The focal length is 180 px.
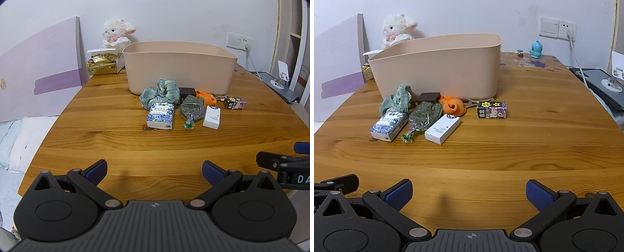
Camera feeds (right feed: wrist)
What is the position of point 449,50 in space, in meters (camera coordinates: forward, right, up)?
(0.294, -0.034, 0.133)

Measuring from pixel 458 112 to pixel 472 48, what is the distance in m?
0.118

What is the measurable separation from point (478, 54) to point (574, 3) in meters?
0.633

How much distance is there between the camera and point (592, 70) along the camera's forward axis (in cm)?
62.6

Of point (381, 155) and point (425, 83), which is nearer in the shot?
point (381, 155)

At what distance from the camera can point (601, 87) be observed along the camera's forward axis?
20.38 inches

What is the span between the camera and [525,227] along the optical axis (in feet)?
0.189

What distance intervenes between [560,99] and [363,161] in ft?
1.386

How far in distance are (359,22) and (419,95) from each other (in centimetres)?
63.7

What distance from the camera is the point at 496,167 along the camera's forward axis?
0.231 metres

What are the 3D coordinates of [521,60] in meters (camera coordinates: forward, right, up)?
(0.611, 0.192, 0.249)

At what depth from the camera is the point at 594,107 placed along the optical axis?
33.9cm

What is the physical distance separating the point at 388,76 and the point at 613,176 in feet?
1.501

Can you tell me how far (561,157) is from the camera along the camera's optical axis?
0.233 metres

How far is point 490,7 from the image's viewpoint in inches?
23.54

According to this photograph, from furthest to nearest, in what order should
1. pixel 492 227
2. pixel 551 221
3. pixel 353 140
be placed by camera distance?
pixel 353 140 → pixel 492 227 → pixel 551 221

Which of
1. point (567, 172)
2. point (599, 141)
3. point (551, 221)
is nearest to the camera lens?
point (551, 221)

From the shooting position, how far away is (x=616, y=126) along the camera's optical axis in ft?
0.923

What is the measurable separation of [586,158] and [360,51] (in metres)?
0.909

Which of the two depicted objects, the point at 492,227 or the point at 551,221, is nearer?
the point at 551,221

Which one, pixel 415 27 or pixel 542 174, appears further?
pixel 415 27

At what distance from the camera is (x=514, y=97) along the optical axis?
37.8cm

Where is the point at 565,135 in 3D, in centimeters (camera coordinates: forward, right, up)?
(27.0, 16.4, -1.4)
